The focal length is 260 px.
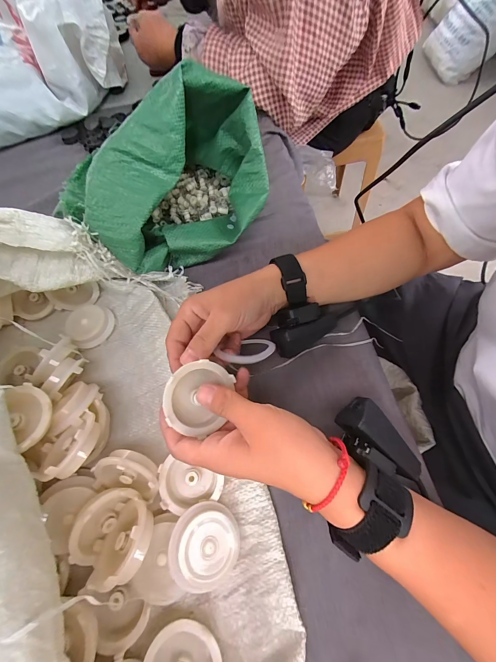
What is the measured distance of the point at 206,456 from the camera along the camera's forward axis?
0.599ft

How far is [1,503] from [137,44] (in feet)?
2.55

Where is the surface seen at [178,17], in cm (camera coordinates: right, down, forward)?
(-18.3, -82.1, 69.5)

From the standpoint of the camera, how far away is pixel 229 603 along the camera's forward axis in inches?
8.22

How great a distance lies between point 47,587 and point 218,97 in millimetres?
450

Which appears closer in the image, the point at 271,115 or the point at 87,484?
the point at 87,484

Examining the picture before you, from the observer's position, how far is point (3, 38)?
0.57m

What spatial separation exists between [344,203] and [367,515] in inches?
58.56

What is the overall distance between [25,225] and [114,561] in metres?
0.32

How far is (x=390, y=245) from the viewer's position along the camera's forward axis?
0.30 meters

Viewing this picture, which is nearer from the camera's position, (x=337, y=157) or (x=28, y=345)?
(x=28, y=345)

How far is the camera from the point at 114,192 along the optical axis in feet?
0.90

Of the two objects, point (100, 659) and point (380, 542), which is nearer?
point (380, 542)

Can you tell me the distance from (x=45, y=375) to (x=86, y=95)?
56.4 cm

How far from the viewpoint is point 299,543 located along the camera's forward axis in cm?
22.6

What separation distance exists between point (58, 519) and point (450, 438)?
487mm

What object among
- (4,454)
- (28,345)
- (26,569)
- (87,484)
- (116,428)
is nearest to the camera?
(26,569)

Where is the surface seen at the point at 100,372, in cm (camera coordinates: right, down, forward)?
(-17.4, 4.8, 31.1)

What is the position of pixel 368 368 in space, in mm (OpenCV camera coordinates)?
(130, 41, 286)

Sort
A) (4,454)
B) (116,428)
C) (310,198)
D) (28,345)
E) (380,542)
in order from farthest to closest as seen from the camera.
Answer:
1. (310,198)
2. (28,345)
3. (116,428)
4. (4,454)
5. (380,542)

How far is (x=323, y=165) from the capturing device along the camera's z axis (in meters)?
0.66

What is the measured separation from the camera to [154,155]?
0.29m

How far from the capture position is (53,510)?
21.6 cm
